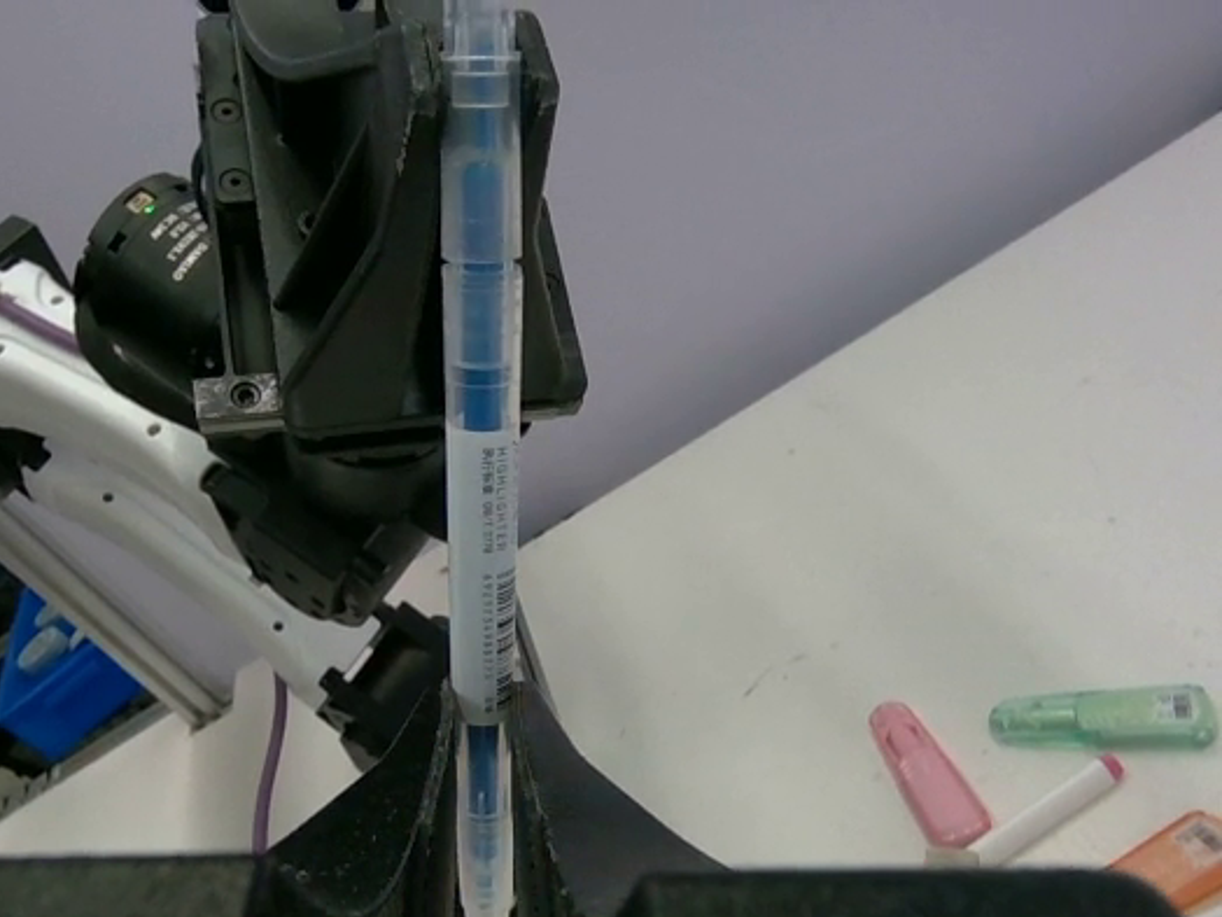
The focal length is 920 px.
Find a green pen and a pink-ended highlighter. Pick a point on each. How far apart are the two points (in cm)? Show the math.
Green pen: pixel (1167, 712), depth: about 38.5 cm
Pink-ended highlighter: pixel (950, 815), depth: about 40.6 cm
Offset in the image plane: about 9.6 cm
Depth offset = 40.6 - 38.5 = 2.1 cm
Distance = sqrt(offset in the image plane^2 + depth offset^2) = sqrt(9.6^2 + 2.1^2) = 9.8 cm
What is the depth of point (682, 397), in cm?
77.3
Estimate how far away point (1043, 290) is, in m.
0.64
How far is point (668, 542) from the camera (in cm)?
66.9
